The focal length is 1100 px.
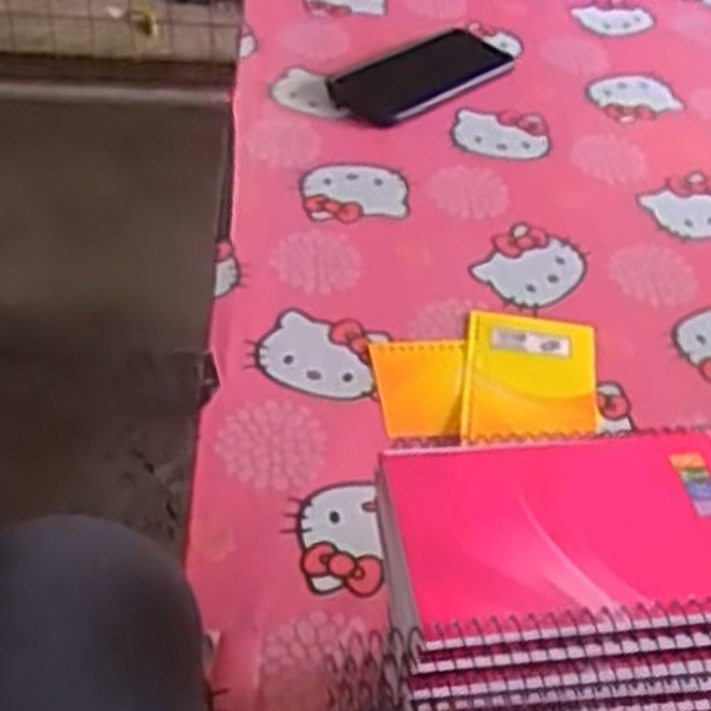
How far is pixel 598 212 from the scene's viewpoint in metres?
0.81

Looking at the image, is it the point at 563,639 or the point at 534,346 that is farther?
the point at 534,346

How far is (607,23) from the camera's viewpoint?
1048mm

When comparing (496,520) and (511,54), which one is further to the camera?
(511,54)

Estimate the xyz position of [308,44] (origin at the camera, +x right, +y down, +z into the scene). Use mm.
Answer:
(-41, -274, 984)

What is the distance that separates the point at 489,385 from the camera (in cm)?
67.5

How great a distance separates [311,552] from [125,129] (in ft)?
3.72

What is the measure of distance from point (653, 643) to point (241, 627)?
0.732 feet

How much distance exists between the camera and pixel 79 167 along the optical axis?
1.61 metres

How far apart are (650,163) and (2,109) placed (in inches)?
41.53

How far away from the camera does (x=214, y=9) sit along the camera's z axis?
66.56 inches

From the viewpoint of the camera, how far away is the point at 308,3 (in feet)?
3.37

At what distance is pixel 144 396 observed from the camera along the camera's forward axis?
75.15 inches

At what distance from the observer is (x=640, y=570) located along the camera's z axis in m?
0.38

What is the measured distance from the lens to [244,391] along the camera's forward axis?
652 millimetres

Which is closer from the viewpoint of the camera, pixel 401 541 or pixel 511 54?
pixel 401 541

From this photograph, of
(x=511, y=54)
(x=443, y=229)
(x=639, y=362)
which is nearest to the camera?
(x=639, y=362)

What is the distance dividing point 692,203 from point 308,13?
404mm

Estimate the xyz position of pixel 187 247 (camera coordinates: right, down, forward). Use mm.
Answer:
(-257, -166, 1719)

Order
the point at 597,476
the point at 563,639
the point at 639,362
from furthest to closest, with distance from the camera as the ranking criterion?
the point at 639,362
the point at 597,476
the point at 563,639

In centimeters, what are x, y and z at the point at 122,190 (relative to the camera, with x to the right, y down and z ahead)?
(-33.9, -24.0, 163.5)

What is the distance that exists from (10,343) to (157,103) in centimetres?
50.8

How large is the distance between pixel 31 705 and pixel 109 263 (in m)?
1.41
